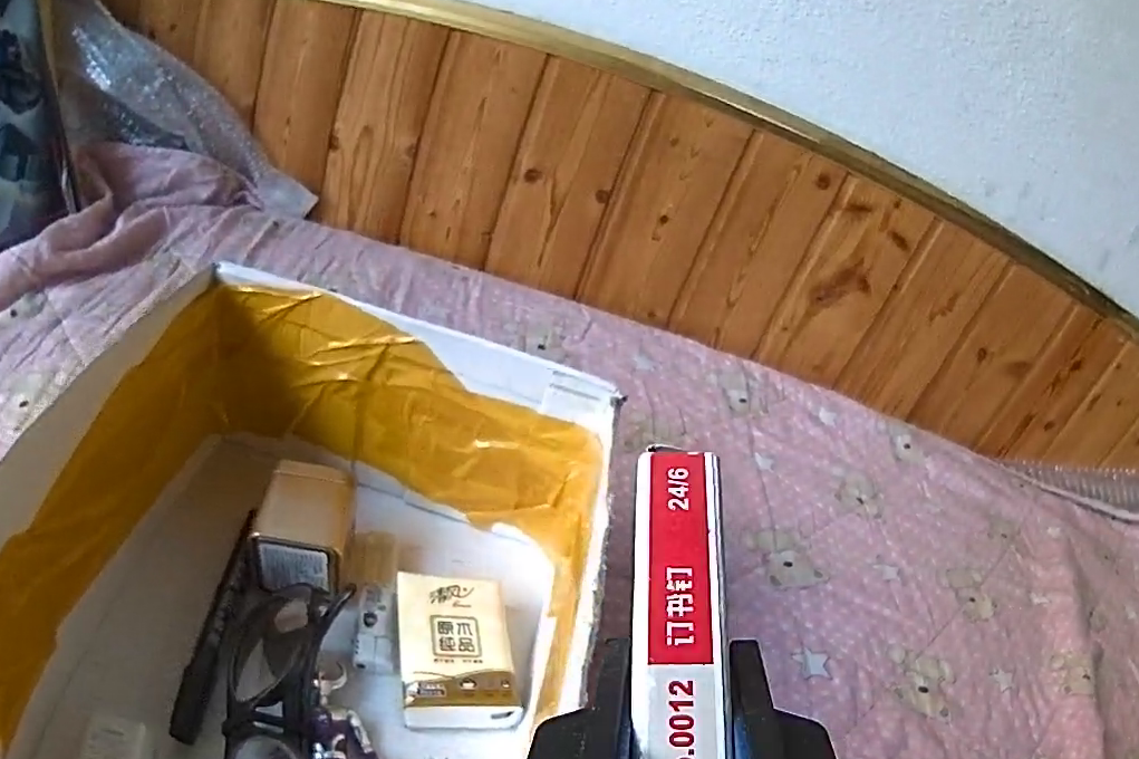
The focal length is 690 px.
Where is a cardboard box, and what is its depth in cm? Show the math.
Location: (679, 580)
Endpoints: (633, 647), (726, 646)
Span in pixels = sqrt((726 - 633)^2 + (647 - 646)^2) = 93 px
Actual span ≈ 1.4 cm
Distance from the camera = focal length * actual span / span in pixels = 690 * 1.4 / 93 = 10.4 cm
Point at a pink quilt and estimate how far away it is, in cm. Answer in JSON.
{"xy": [1002, 651], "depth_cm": 48.7}
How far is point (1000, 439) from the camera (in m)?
0.714
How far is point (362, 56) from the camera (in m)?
0.471
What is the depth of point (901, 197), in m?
0.551
